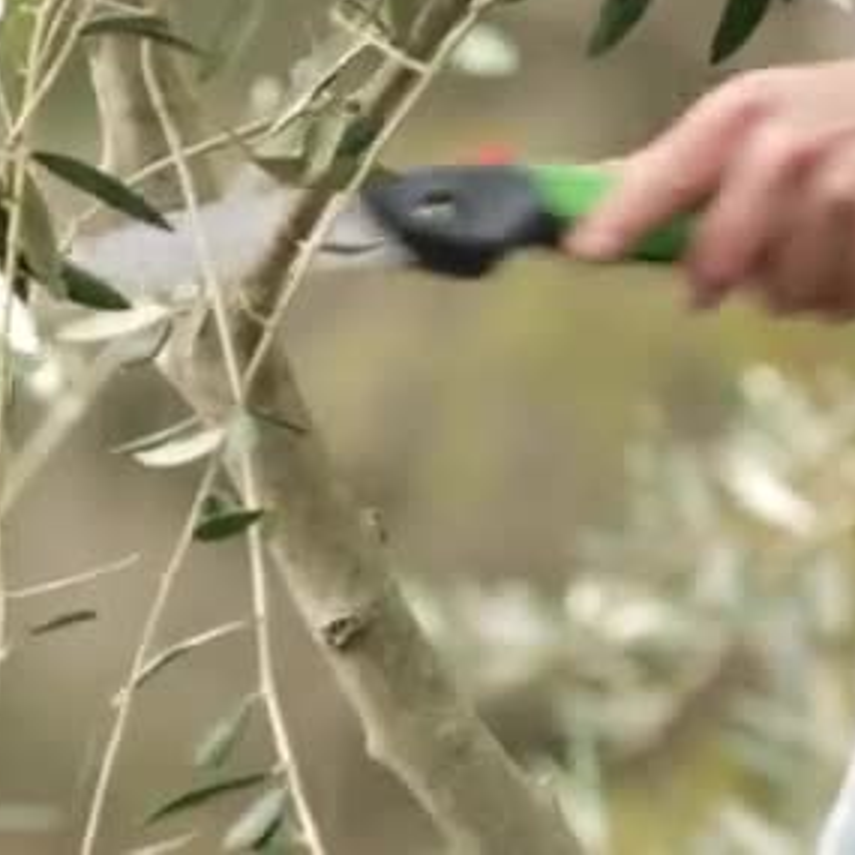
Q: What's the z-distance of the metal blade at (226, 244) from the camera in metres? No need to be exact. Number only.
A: 2.0
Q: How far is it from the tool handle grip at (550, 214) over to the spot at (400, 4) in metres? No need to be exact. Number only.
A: 0.1
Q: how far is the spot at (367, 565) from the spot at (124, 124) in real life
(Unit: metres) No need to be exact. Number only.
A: 0.2
